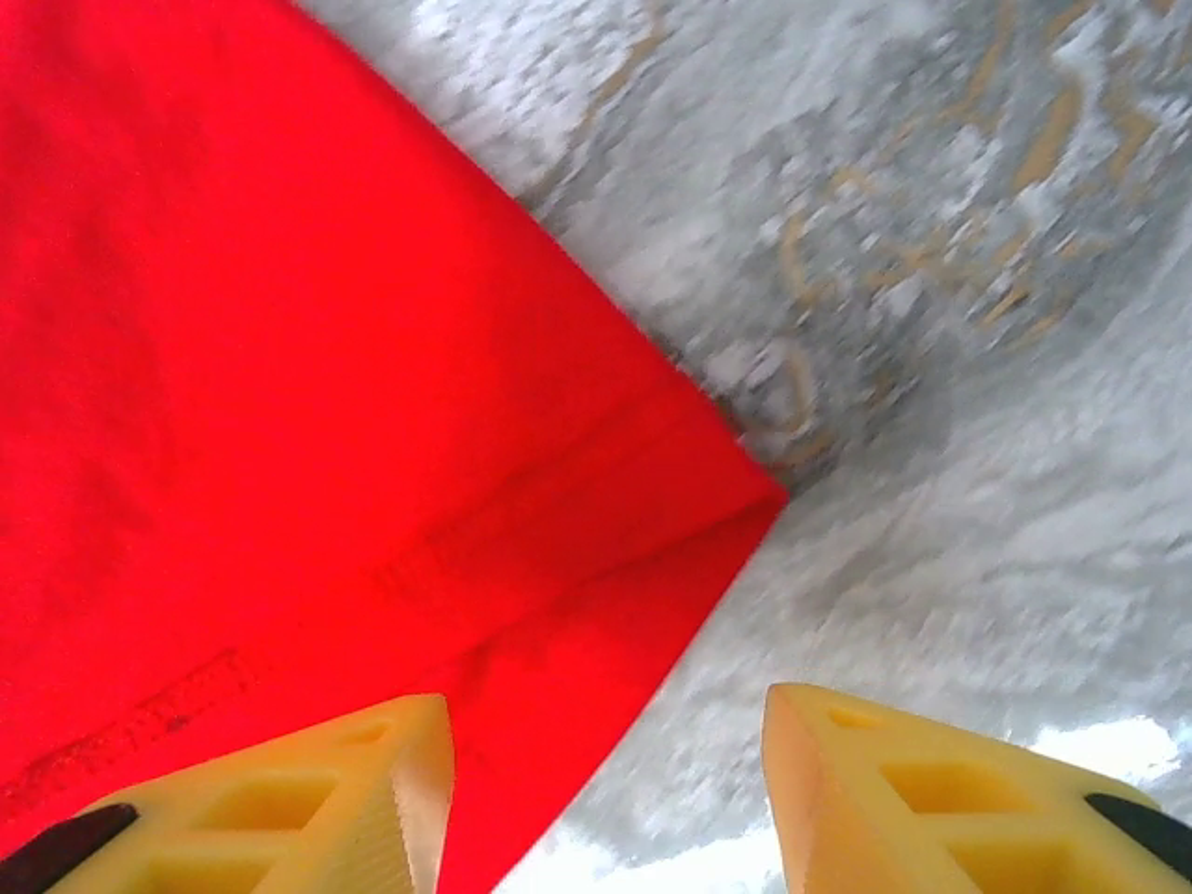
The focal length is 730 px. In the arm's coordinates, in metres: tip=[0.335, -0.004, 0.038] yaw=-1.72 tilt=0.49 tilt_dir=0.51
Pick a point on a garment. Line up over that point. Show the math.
Garment: at (341, 451)
Where the gripper would land: (653, 658)
Offset right in the image: about -0.054 m
Offset up in the image: about 0.033 m
Image right, in the arm's axes = (cos(yaw), sin(yaw)) = (cos(-1.72), sin(-1.72)) = (-0.149, -0.989)
Image up, in the arm's axes = (-sin(yaw), cos(yaw)) = (0.989, -0.149)
Move = offset right * image right + offset up * image up = -0.054 * (-0.149, -0.989) + 0.033 * (0.989, -0.149) = (0.041, 0.048) m
Goal = tip + move = (0.335, -0.004) + (0.041, 0.048) = (0.376, 0.044) m
Distance to move = sqrt(0.041^2 + 0.048^2) = 0.063 m
Lined up to begin with (within 0.02 m)? 0.063 >= 0.02, so no
